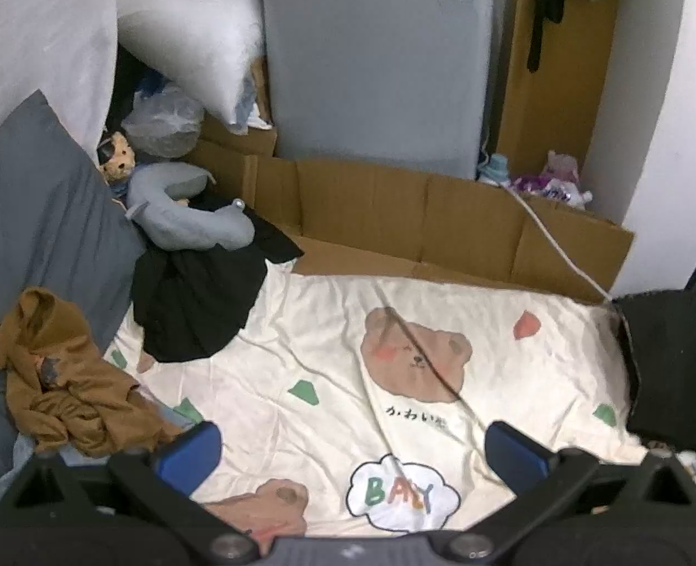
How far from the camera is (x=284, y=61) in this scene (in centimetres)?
75.7

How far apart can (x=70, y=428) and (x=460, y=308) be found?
2.378 ft

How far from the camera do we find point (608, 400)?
1.987 ft

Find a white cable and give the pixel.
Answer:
(550, 237)

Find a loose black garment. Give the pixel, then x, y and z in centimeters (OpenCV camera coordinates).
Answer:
[196, 299], at (-28.4, 2.7, 72.0)

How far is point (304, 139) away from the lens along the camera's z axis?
87.1 cm

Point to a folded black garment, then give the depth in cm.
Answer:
(671, 365), 55.2 cm

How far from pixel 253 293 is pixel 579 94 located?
2.941 feet

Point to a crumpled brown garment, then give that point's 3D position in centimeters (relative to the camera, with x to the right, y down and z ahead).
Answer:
(64, 393), at (-41.9, 15.0, 46.7)

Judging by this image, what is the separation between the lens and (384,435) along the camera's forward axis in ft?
1.916

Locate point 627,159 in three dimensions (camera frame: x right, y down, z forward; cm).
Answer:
(56.6, -26.9, 65.3)

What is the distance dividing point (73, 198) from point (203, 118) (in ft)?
1.110

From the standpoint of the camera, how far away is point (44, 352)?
1.609 feet

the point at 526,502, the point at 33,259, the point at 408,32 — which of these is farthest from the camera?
the point at 408,32

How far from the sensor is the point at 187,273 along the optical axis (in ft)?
2.400

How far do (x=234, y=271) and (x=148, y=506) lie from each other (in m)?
0.712

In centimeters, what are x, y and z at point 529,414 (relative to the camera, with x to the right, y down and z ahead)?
(30.7, 21.7, 60.3)

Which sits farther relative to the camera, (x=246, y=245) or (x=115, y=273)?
(x=246, y=245)

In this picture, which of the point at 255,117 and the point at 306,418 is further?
the point at 255,117

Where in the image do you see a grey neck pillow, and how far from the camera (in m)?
[185,211], 0.741 m

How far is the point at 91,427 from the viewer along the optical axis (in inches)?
17.49

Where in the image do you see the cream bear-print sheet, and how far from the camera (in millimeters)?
(334, 376), 668 millimeters

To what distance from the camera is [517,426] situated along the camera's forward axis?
23.16 inches
